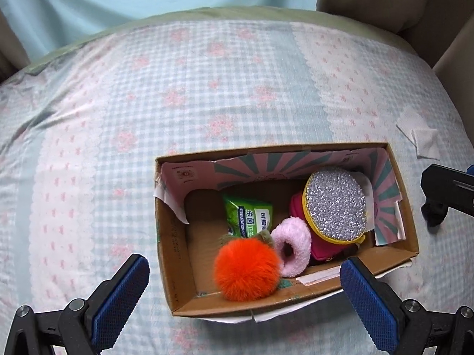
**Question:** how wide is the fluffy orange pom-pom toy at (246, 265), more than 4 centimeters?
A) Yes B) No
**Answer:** A

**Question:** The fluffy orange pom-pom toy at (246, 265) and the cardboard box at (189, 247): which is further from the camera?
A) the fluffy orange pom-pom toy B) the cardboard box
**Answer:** B

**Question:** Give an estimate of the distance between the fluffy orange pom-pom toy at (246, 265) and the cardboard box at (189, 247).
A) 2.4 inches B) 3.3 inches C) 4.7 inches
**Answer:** C

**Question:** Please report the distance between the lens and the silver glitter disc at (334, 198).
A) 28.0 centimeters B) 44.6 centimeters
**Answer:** A

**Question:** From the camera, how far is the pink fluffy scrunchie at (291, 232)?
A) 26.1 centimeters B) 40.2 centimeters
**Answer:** A

